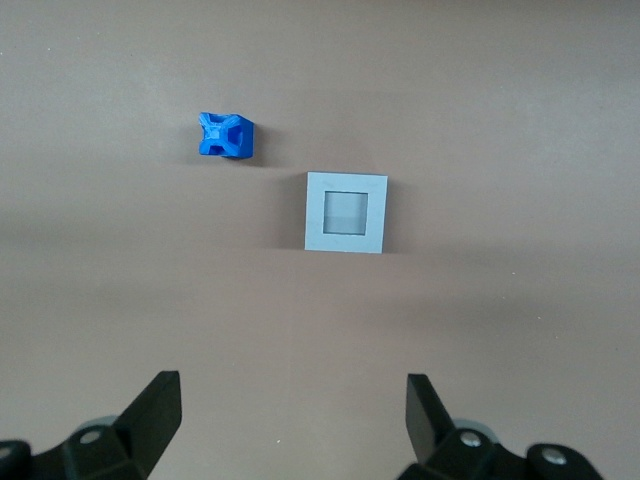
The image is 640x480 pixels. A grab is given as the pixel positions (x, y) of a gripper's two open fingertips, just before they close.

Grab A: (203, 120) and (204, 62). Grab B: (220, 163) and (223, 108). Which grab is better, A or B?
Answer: B

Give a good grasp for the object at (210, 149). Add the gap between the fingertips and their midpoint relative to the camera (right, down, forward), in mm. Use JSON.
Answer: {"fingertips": [[188, 117], [257, 155]], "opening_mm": 89, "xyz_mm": [-116, -119, 440]}

